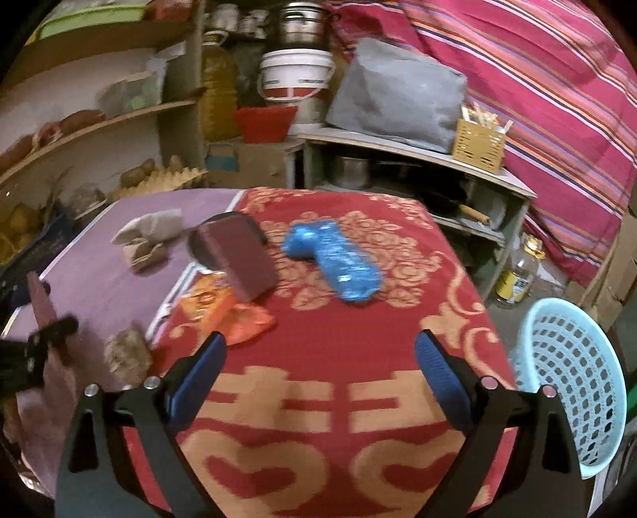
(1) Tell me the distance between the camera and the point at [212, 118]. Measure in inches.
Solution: around 29.8 inches
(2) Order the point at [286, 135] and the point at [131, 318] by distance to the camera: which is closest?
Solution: the point at [131, 318]
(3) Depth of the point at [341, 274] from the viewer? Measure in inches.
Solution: around 9.1 inches
